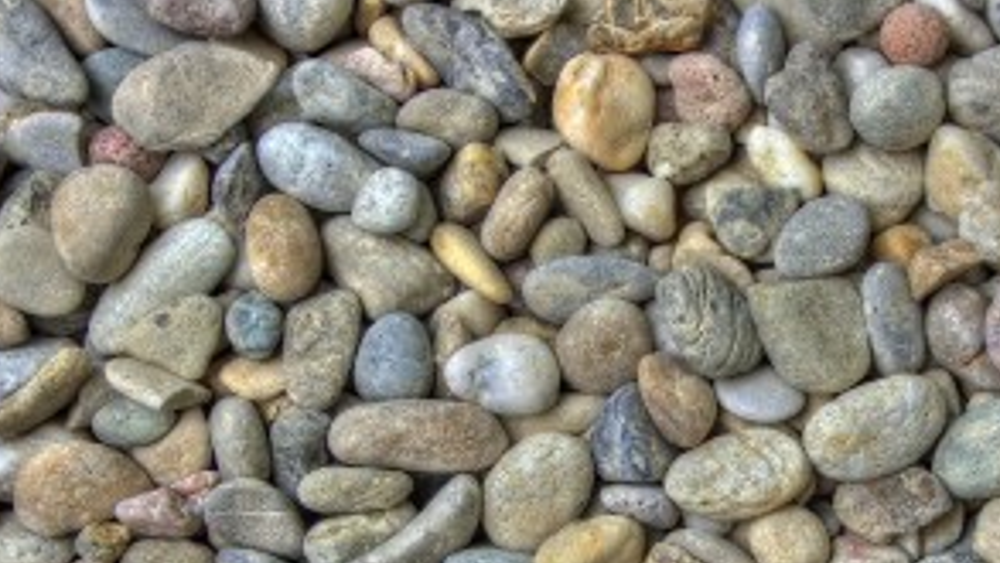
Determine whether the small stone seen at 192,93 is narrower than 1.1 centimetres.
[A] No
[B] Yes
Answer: A
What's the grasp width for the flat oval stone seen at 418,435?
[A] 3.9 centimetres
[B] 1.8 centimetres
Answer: B
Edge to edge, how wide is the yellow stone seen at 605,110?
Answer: 2.7 centimetres
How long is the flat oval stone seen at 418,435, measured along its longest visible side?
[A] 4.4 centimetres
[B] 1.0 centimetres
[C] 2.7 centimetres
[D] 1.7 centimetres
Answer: A
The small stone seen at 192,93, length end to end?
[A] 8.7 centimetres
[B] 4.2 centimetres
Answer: B
